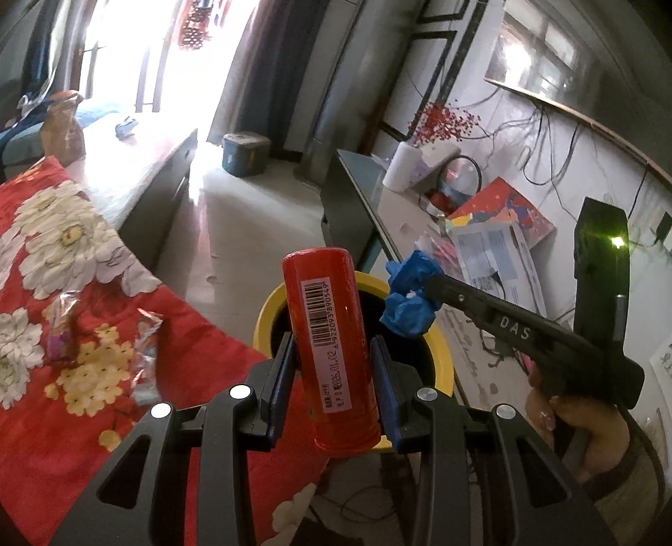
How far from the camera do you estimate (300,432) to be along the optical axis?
0.561 ft

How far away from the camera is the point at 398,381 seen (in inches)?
3.41

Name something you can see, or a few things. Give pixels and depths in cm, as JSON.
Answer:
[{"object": "white barcode label", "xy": [330, 347], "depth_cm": 10.5}]

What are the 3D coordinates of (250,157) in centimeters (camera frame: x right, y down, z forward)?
(-55.1, -75.0, 156.4)

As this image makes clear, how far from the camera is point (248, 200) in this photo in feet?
4.793

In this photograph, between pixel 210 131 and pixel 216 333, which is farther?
pixel 210 131

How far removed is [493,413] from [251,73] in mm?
2033

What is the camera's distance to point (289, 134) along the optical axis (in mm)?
1845

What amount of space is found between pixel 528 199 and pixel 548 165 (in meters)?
0.135

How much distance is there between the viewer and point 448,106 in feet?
3.388

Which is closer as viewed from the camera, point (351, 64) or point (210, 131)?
point (351, 64)

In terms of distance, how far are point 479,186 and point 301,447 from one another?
100.5cm

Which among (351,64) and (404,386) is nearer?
(404,386)

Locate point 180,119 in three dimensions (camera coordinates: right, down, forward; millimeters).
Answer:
(-824, -817, 1082)

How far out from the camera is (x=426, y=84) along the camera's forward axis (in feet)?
3.902

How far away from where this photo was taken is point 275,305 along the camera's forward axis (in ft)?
1.080

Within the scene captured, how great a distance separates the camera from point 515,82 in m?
0.585

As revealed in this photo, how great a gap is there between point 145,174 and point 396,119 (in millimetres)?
1479
